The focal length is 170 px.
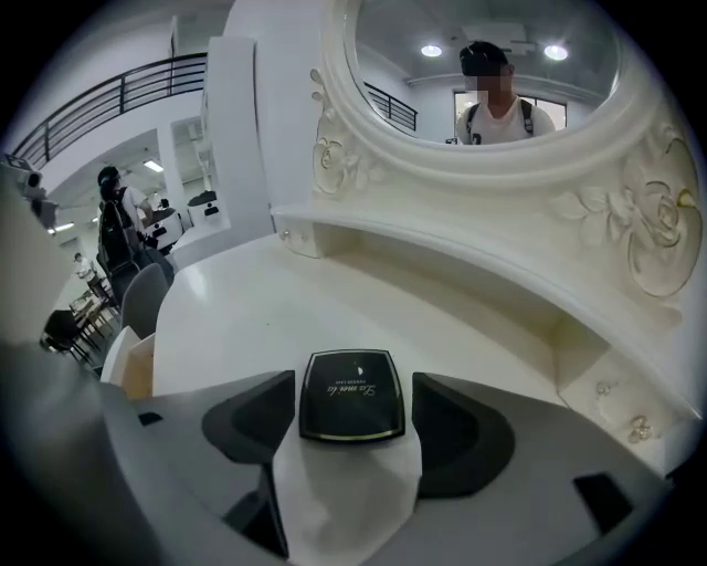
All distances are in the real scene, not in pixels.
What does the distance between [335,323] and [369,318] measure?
0.125 feet

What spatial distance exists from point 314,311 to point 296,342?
47 mm

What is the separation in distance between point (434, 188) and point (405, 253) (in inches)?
4.41

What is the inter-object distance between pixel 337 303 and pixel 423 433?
163mm

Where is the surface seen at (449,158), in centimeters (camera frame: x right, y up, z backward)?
(12.1, 16.0, -15.9)

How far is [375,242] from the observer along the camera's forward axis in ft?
1.06

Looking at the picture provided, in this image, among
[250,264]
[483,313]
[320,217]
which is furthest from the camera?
[250,264]

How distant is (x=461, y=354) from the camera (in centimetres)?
13.6

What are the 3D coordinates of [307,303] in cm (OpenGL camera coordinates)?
(-5.6, -2.0, -21.0)

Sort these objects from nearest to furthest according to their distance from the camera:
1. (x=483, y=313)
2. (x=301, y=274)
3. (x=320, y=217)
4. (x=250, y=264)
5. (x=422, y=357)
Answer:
(x=422, y=357), (x=483, y=313), (x=320, y=217), (x=301, y=274), (x=250, y=264)

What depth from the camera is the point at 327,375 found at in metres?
0.12

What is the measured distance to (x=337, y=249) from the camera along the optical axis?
325 mm

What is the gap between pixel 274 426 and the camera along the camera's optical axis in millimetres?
63

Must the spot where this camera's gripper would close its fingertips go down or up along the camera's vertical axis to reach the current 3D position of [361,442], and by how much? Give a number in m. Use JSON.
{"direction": "down", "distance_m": 0.052}

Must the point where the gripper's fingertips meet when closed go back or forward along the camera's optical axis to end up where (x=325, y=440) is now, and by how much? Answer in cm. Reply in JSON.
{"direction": "back", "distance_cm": 2.3}

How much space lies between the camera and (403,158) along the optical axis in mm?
200

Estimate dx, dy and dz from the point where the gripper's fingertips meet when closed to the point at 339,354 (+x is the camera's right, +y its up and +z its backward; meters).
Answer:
(-0.002, 0.001, -0.020)

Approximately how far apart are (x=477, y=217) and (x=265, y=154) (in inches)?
38.55

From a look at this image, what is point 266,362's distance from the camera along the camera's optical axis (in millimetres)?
141

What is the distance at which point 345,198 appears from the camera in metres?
0.33

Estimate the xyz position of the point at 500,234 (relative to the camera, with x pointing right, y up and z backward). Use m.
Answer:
(0.173, 0.062, -0.150)

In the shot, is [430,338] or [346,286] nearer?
[430,338]

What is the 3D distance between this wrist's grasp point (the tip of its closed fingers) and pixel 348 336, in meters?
0.06

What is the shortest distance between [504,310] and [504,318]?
1.6 centimetres

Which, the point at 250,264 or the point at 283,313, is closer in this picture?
the point at 283,313

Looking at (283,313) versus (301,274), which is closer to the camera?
(283,313)

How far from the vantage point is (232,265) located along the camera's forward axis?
32.6cm
